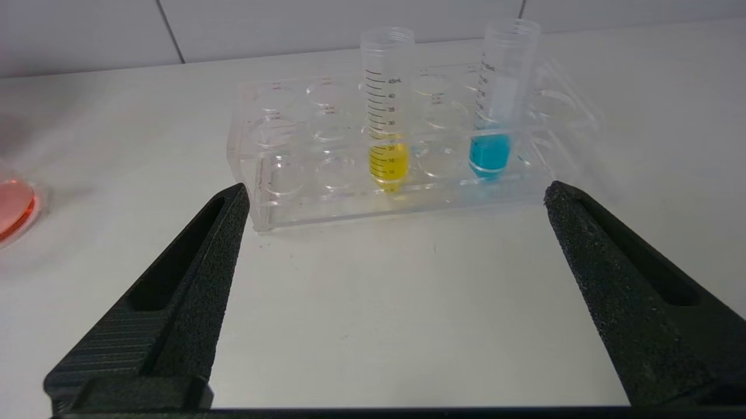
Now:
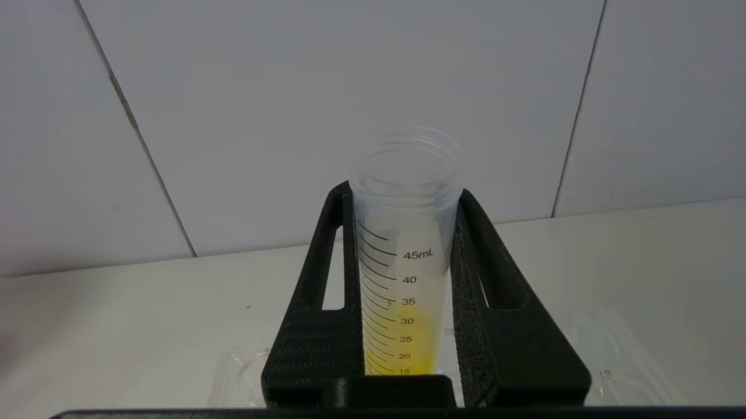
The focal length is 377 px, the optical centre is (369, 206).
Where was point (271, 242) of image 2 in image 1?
[258, 52]
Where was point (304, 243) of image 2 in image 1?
[289, 54]
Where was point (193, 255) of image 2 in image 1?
[182, 61]
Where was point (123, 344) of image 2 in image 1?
[133, 124]
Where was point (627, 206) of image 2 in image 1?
[581, 32]
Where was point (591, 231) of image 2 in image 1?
[547, 50]
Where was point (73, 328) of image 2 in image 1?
[81, 114]
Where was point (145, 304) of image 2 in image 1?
[145, 98]
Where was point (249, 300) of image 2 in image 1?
[243, 94]
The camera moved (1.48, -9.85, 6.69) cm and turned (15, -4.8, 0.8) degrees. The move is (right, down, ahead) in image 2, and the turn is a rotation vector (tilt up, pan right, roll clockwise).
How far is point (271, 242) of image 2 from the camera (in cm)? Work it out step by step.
Match in image 1: (258, 52)
Lens distortion: small
Without the rotation = (258, 52) rotated by (-15, 4.8, -0.8) degrees = (297, 161)
Parallax in y = 161 − 242 = -81 px
Pixels from centre = 161 − 206 = -45 px
Depth = (focal length × move down − pixels from centre × move ahead) ÷ parallax = (377 × (-9.85) − (-45) × 6.69) ÷ (-81) = (-3713.45 − (-301.05)) ÷ (-81) = -3412.4 ÷ (-81) = 42.1 cm
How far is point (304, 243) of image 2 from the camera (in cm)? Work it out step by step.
Match in image 1: (289, 54)
Lens distortion: small
Without the rotation = (289, 54) rotated by (-15, 4.8, -0.8) degrees = (324, 162)
Parallax in y = 162 − 243 = -81 px
Pixels from centre = 162 − 206 = -44 px
Depth = (focal length × move down − pixels from centre × move ahead) ÷ parallax = (377 × (-9.85) − (-44) × 6.69) ÷ (-81) = (-3713.45 − (-294.36)) ÷ (-81) = -3419.09 ÷ (-81) = 42.2 cm
